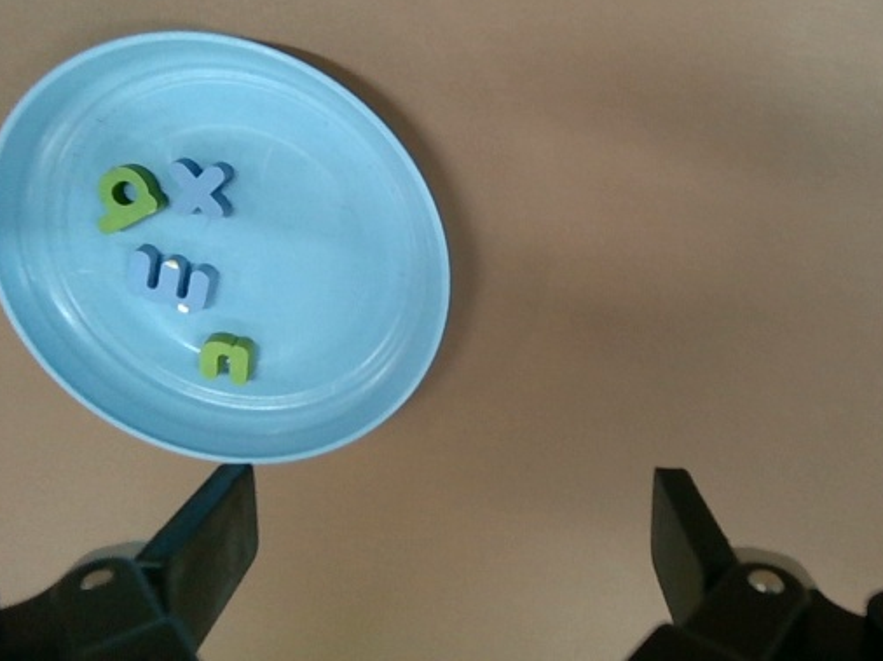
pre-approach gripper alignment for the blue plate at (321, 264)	left: 7.0 centimetres / up: 4.3 centimetres
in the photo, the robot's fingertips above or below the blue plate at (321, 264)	below
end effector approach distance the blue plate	15.0 centimetres
